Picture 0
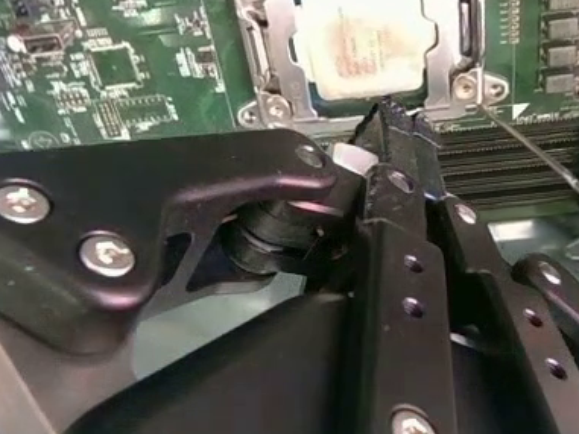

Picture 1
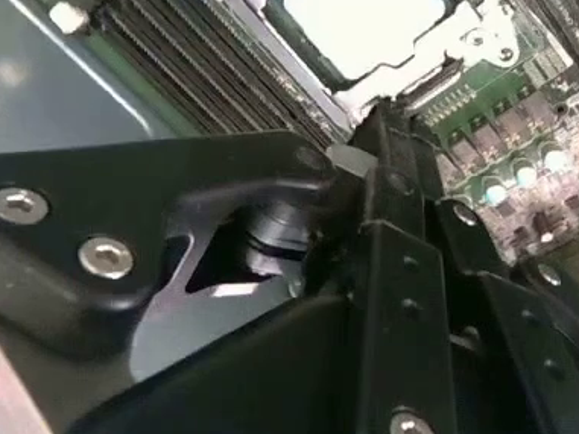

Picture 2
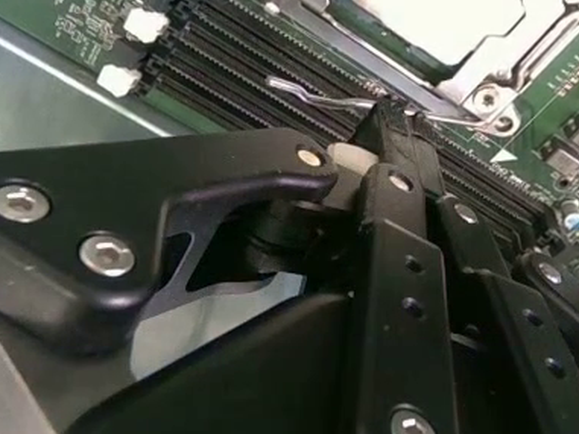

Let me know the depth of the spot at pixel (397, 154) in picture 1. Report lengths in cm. 13.5
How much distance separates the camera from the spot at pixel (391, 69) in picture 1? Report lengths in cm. 20.7
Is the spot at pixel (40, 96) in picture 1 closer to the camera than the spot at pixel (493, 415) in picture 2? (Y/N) N
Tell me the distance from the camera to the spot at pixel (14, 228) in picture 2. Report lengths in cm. 7.1
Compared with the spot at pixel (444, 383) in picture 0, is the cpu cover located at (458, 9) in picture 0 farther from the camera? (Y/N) Y
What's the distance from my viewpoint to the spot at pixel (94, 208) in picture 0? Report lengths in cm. 7.8
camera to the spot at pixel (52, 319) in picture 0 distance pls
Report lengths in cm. 6.9
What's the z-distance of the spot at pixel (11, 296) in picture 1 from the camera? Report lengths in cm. 7.0
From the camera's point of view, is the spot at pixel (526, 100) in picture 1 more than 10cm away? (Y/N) Y
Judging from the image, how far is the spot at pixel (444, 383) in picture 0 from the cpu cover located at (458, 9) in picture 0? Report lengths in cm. 15.5
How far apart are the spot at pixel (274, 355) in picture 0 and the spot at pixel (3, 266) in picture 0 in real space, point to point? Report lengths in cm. 3.1
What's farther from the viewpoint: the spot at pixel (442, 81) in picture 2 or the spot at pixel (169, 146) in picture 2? spot at pixel (442, 81) in picture 2
